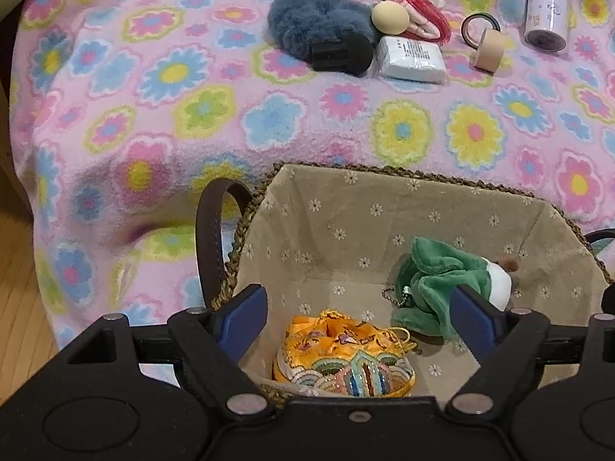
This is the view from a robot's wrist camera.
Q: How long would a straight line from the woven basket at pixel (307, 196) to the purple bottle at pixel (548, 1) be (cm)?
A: 44.3 centimeters
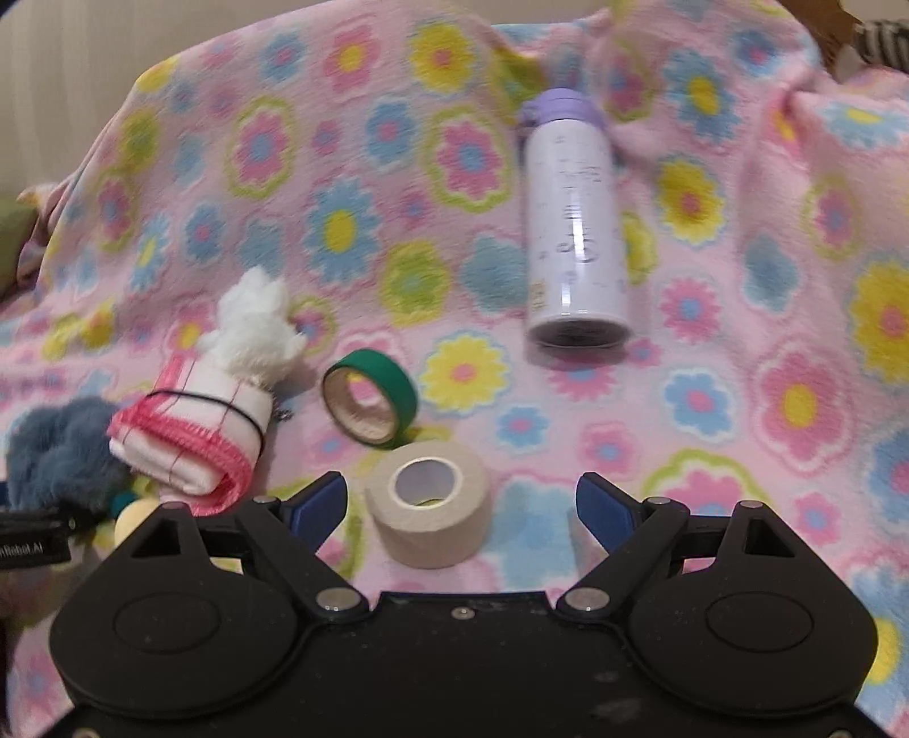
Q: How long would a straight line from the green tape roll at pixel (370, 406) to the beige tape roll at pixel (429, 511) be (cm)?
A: 10.0 centimeters
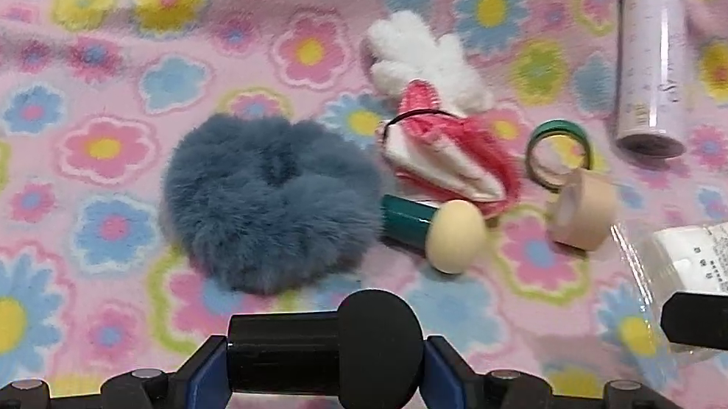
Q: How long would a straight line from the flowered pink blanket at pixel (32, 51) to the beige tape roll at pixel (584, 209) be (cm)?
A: 36.7 centimeters
